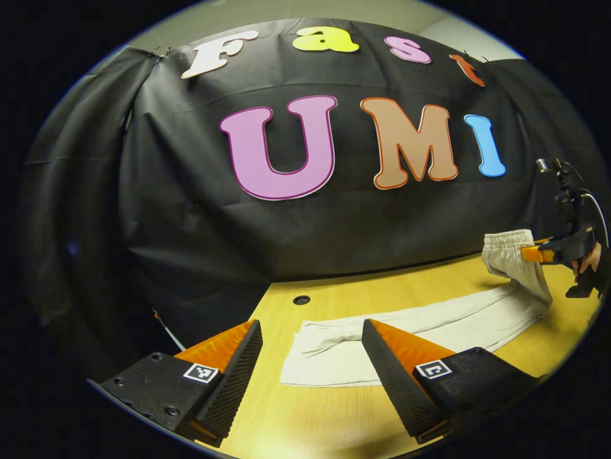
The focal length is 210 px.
Input: What's the length of the vector from point x=137, y=229 to point x=139, y=225 (mm)?
Output: ~15 mm
Input: What's the length of the vector from point x=432, y=313 to point x=198, y=299 (mm)?
Output: ~692 mm
Input: What's the length of the vector from point x=218, y=148 to point x=480, y=294 (mm)?
Output: ~850 mm
Input: For this image, determine the depth of point x=432, y=313. Answer in mm.
Output: ~361 mm
Input: Who is nearer to the camera, point x=139, y=225 or point x=480, y=294?
Output: point x=480, y=294
